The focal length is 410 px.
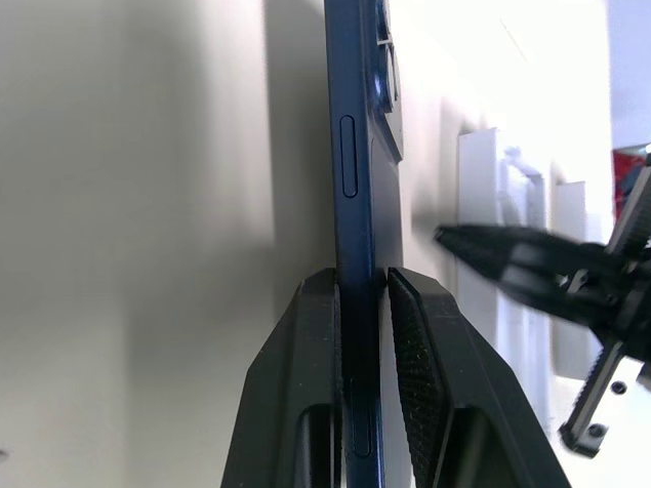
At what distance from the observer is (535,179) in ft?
0.957

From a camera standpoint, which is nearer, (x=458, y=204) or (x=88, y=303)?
(x=88, y=303)

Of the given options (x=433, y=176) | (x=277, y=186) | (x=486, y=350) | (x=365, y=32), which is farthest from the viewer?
(x=433, y=176)

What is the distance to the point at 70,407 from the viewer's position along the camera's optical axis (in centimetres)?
7.7

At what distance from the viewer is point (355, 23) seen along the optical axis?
8.8 cm

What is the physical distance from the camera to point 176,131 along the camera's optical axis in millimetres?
94

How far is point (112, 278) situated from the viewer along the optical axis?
83 millimetres

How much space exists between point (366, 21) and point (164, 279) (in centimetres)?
7.4

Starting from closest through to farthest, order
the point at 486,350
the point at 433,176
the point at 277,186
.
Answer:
1. the point at 486,350
2. the point at 277,186
3. the point at 433,176

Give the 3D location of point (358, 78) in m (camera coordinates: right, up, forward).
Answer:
(0.007, 0.036, 0.088)

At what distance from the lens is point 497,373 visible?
6.3cm

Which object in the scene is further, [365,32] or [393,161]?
[393,161]

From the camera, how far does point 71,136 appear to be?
3.13 inches

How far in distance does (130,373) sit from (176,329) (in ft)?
0.042

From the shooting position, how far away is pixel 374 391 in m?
0.085

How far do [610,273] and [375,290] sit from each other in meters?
0.120

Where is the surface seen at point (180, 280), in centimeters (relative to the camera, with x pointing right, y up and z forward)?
(-3.3, -0.8, 9.3)

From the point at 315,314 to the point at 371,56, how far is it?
6.0 cm

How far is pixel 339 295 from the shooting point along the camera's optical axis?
8.7 cm

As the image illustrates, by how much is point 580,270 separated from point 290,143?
0.401 ft

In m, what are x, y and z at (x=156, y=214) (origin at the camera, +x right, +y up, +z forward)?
(-0.038, 0.006, 0.090)

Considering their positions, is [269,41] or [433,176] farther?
[433,176]
